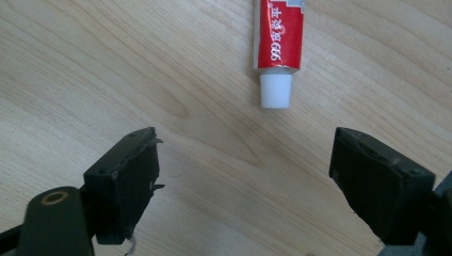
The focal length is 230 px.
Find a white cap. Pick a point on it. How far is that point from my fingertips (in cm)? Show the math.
Where the fingertips would meet: pixel (243, 141), depth ≈ 11.2 cm
White cap: pixel (276, 92), depth ≈ 10.4 cm
Forward = object depth − fingertip depth = 10.4 − 11.2 = -0.8 cm
Right of the fingertips ≈ 1.4 cm
Down from the fingertips ≈ -2.2 cm
Straight-line distance = √(forward² + right² + down²) = √((-0.8)² + 1.4² + (-2.2)²) = 2.7 cm
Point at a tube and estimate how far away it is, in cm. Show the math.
Pixel: (278, 32)
Edges: (253, 53), (301, 54)
Size in the image = √((301 − 253)² + (54 − 53)²) = 48 px
Real size ≈ 2.1 cm
Depth = focal length × real size ÷ size in the image = 230 × 2.1 ÷ 48 = 10.1 cm
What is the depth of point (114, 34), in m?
0.111
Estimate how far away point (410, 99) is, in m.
0.127
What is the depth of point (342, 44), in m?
0.119
